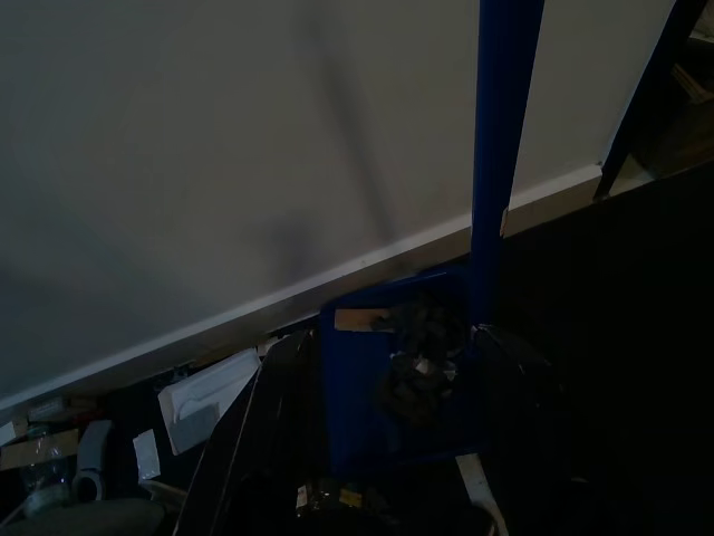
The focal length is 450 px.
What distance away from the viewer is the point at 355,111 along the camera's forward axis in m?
0.395

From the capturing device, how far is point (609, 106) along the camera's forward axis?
19.56 inches

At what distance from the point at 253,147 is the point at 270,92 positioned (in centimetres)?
5.9

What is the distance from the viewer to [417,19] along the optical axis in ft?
1.102

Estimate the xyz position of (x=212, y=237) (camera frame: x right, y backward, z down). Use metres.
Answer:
(-0.153, -0.486, -0.028)

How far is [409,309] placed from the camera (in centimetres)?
59.9

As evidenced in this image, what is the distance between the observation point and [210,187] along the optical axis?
425mm

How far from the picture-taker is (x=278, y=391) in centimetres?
8.1

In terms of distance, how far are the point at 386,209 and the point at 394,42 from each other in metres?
0.217

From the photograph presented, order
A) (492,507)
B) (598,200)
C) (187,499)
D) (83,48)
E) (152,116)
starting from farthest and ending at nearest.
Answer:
1. (598,200)
2. (492,507)
3. (152,116)
4. (83,48)
5. (187,499)

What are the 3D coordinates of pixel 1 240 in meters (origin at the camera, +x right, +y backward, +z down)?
(-0.328, -0.416, -0.021)

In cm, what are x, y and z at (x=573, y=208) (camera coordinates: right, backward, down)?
(32.8, -65.8, -8.2)

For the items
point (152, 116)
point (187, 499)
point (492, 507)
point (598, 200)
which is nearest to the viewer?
point (187, 499)

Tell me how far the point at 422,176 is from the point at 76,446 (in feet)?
2.163

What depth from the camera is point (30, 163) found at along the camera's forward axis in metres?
0.354

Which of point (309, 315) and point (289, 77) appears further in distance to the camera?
point (309, 315)

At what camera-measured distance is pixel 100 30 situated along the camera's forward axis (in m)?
0.281

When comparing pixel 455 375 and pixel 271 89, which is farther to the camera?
pixel 455 375

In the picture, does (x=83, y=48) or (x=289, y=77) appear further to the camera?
(x=289, y=77)

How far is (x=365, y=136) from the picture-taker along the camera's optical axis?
16.65 inches

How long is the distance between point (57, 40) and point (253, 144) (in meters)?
0.157

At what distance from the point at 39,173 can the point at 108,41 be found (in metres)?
0.143

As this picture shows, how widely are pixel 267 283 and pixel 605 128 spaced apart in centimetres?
46.7
